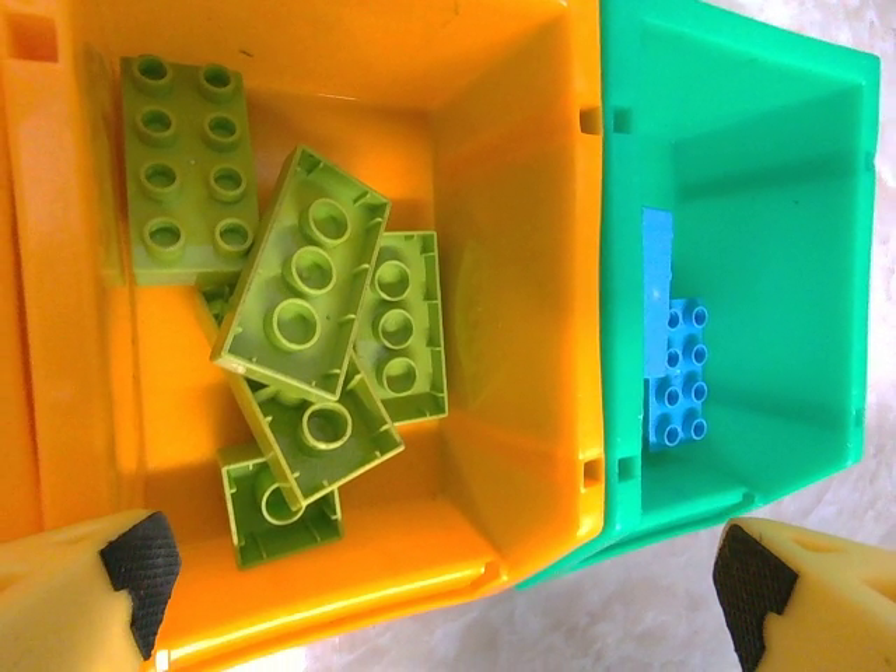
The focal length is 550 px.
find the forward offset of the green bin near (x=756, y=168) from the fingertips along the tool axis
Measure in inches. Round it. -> 6 inches
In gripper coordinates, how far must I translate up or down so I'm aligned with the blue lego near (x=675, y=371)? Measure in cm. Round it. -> 4 centimeters down
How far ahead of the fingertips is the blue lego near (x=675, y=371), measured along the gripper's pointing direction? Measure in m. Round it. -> 0.13 meters
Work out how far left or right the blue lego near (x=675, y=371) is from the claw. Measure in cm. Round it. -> 10 centimeters to the right
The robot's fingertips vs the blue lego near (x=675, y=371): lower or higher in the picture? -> lower
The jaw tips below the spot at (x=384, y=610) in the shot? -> no
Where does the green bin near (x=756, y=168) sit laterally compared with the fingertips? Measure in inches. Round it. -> 5 inches to the right
